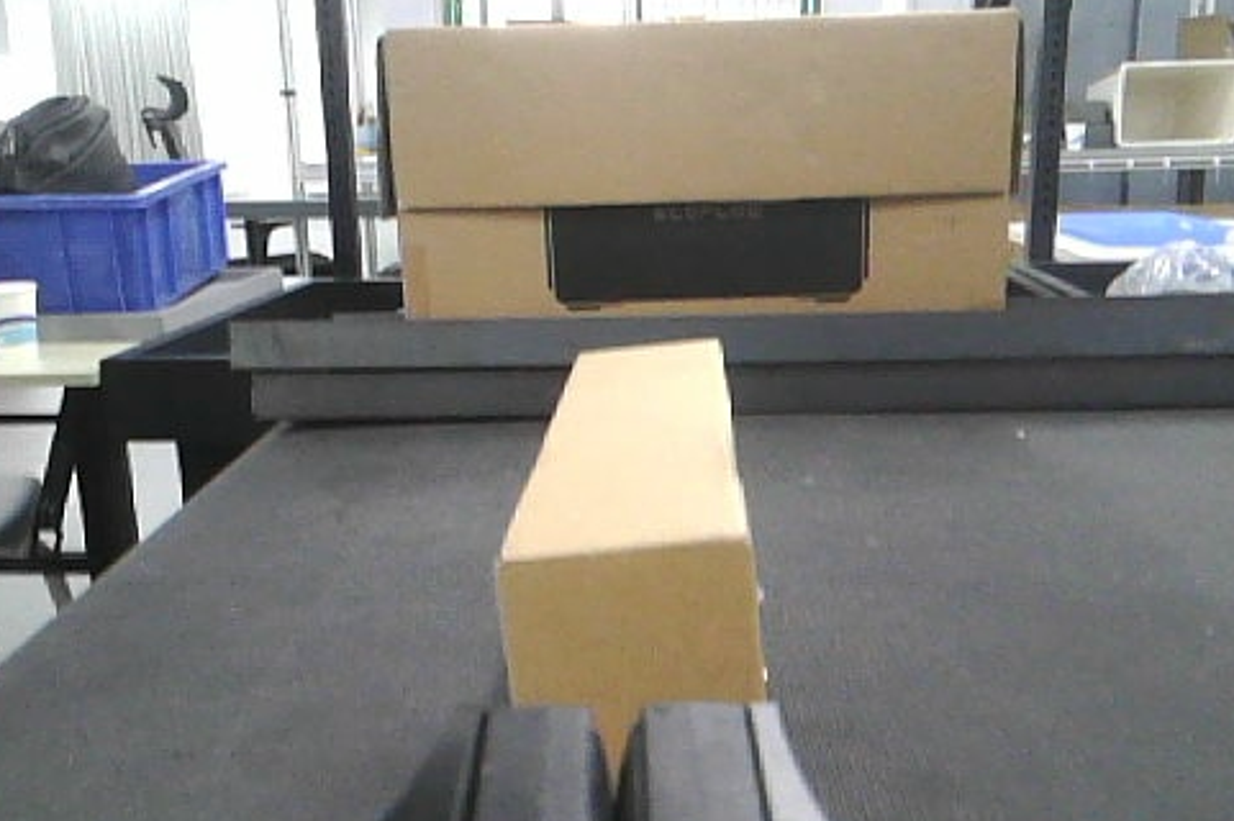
[request] What's the distance to the blue crate at 98,252 from the camera position (inches)? Return JSON.
[reply] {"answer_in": 61.0}
[request] What's the distance to the paper cup at 8,304 from the camera position (inches)? Return JSON.
[reply] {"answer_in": 57.0}
[request] What's the distance to the black rectangle at 732,250 from the camera position (inches)? Return JSON.
[reply] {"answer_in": 37.4}
